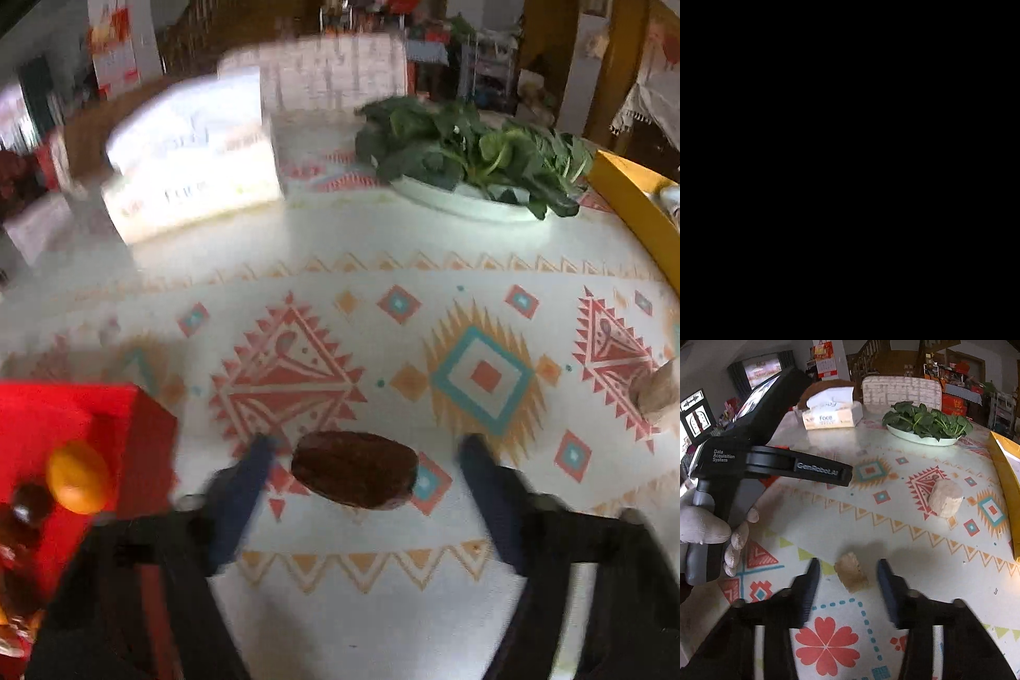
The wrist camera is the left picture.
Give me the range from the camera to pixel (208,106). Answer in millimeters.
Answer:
178 mm
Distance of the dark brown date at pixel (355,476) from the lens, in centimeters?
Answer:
9.3 cm
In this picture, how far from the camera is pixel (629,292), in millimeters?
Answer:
156 mm
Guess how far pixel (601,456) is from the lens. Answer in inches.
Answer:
4.1 in
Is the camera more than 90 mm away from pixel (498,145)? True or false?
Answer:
true
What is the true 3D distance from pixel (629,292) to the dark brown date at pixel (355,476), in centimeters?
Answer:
22.3 cm
